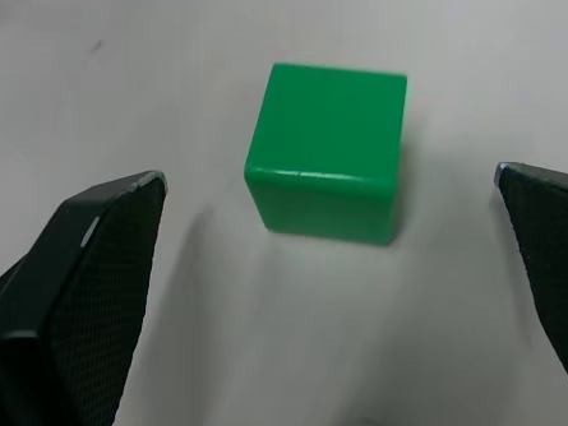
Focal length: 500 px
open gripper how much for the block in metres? 0.030 m.
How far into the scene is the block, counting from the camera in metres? 0.100 m.
